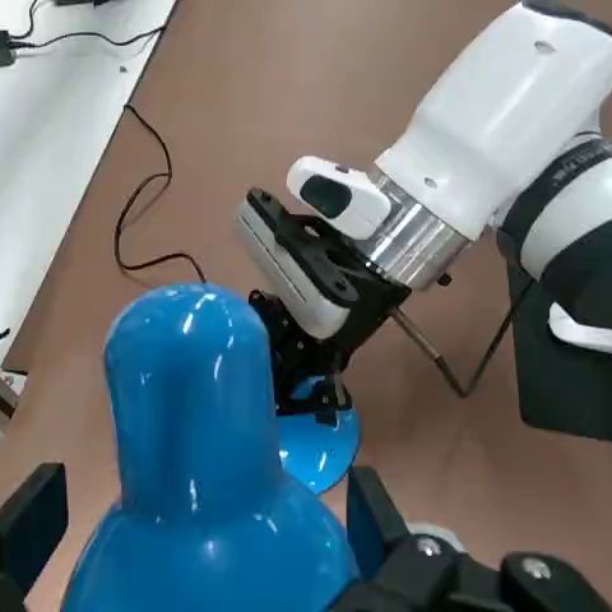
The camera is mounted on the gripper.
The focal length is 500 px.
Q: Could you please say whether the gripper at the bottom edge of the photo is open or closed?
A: The gripper is open, with its dark fingers spread wide on either side of the view.
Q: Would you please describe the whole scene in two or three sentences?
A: A glossy blue object with a rounded top fills much of the lower left, between the dark fingers at the bottom edge of the view. Beyond it, a white robot arm with a black and grey gripper reaches in from the upper right, beside another shiny blue item. The surface below is brown, with black cables and part of a white surface at the upper left.
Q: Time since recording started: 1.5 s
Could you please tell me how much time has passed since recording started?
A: 1.5 seconds have passed since recording started.
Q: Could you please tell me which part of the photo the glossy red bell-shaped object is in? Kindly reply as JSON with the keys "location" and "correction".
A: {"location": "lower left", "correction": "The glossy bell-shaped object is blue, not red."}
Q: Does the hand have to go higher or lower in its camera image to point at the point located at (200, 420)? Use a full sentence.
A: Aiming the end effector at the point located at (200, 420) requires, in the camera image, a move up.
